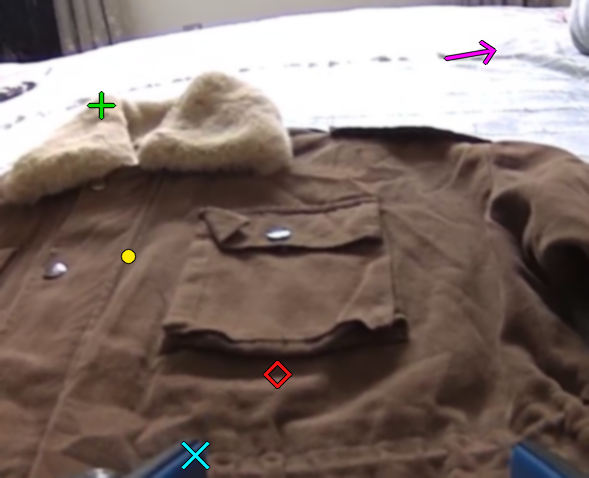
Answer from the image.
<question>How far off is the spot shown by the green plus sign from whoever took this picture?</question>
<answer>About 524 millimeters</answer>
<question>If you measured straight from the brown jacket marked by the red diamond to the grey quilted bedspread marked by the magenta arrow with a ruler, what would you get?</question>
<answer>About 796 millimeters</answer>
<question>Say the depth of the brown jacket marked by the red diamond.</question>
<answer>About 222 millimeters</answer>
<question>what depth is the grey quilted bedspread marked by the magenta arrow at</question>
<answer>About 830 millimeters</answer>
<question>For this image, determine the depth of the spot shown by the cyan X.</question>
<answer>About 115 millimeters</answer>
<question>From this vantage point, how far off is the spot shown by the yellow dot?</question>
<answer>About 341 millimeters</answer>
